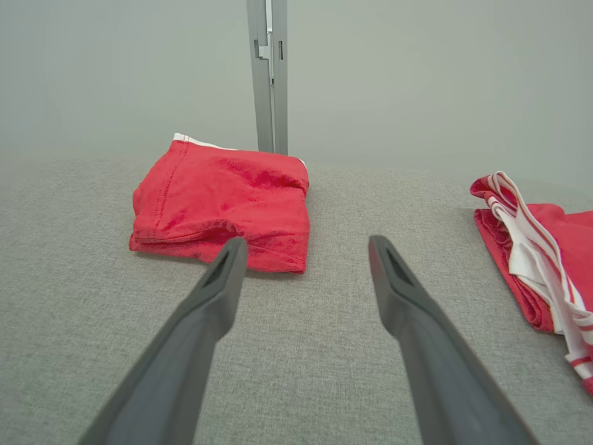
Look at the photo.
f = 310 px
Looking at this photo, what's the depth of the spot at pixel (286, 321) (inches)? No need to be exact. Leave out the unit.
9
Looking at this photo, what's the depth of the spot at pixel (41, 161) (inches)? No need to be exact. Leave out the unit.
18
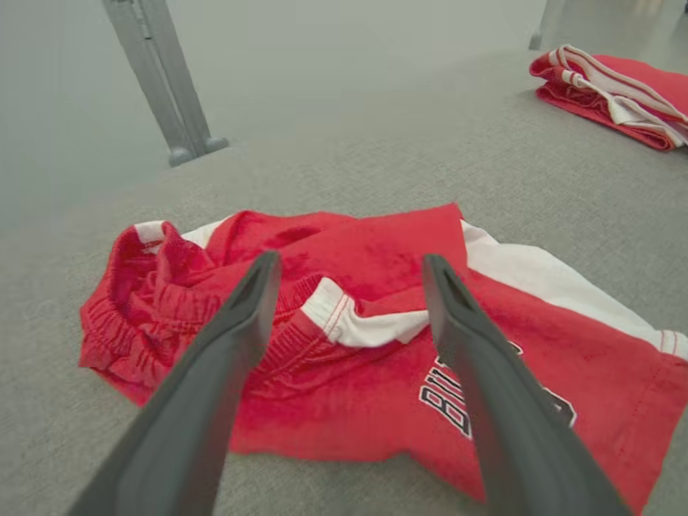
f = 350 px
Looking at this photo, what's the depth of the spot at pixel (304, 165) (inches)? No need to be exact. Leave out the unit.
13
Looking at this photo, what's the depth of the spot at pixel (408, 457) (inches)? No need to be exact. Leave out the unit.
7
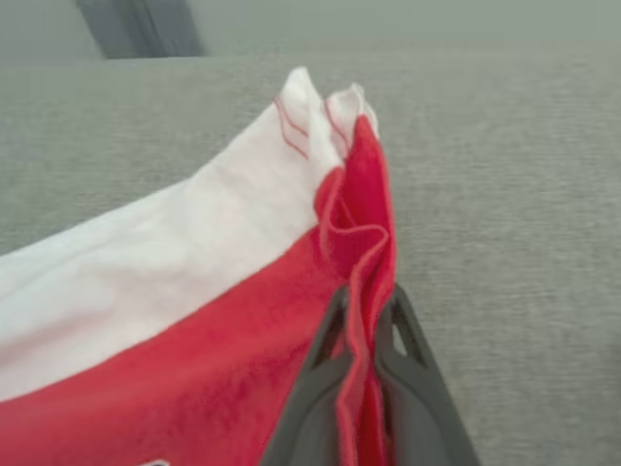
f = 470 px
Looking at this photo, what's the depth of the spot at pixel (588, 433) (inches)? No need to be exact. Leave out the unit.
5
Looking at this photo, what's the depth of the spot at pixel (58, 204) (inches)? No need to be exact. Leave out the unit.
7
